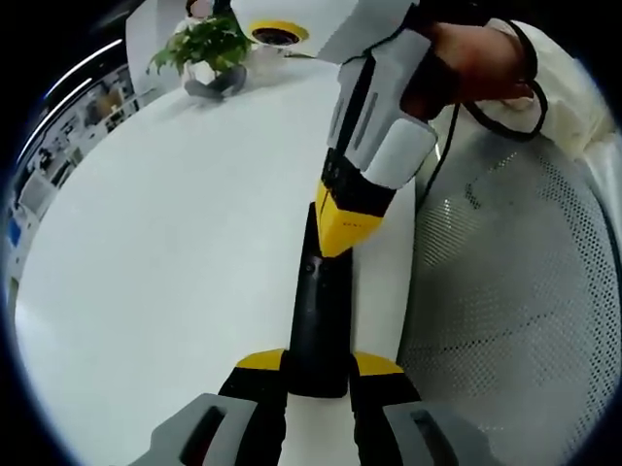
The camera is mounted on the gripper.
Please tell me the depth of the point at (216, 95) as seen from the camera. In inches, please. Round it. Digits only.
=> 13
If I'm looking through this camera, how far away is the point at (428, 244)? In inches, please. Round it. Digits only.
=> 7
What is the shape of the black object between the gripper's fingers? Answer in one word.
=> Rectangular
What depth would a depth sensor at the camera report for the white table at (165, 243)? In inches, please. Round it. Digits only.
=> 6
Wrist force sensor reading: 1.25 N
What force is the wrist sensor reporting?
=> The wrist sensor is reporting a force of 1.25 N.
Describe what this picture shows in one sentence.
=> A gripper with yellow-tipped fingers holds a long black object over a white surface while another yellow-tipped gripper touches it, with a leafy green plant in the background.
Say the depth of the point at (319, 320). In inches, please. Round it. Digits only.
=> 5
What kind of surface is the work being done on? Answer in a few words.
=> A smooth white tabletop
